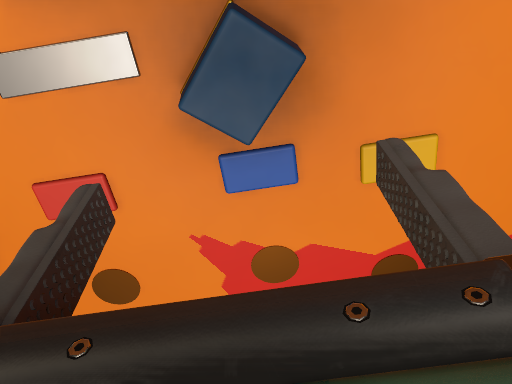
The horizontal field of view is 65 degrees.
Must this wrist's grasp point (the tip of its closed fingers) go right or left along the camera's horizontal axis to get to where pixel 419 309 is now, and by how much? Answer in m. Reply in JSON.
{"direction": "right", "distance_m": 0.035}

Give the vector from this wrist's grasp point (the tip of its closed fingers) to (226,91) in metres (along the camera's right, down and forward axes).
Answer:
(-0.012, -0.059, 0.087)

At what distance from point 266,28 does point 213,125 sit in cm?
6.8

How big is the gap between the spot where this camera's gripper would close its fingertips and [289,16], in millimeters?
150

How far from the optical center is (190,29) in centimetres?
26.3

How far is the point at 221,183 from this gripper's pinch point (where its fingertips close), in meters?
0.160

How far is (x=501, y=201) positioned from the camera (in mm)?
341

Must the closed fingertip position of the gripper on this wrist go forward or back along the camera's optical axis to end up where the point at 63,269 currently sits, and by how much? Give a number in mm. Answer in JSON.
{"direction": "back", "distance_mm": 39}

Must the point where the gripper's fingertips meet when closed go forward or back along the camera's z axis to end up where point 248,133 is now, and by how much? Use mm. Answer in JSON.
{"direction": "forward", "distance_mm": 103}

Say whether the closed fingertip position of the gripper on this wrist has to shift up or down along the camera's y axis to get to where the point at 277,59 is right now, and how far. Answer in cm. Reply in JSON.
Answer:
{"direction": "up", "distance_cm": 7.7}

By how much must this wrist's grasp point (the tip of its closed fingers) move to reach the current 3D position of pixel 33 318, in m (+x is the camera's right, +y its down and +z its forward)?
(-0.053, 0.038, -0.057)

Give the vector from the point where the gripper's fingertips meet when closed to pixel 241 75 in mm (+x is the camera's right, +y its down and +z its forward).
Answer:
(-2, -68, 82)

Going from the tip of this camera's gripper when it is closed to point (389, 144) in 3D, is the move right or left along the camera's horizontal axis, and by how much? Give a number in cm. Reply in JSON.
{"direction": "right", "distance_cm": 5.7}

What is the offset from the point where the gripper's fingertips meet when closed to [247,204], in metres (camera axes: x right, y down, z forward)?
(0.000, 0.014, 0.169)

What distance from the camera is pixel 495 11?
0.264 m

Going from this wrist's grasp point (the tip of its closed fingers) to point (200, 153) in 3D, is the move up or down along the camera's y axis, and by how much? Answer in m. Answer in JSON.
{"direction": "up", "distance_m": 0.026}

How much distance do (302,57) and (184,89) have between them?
81mm

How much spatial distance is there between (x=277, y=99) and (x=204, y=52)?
54mm

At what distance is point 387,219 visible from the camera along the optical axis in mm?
346

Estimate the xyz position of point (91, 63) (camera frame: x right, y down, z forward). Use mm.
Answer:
(-111, -87, 270)
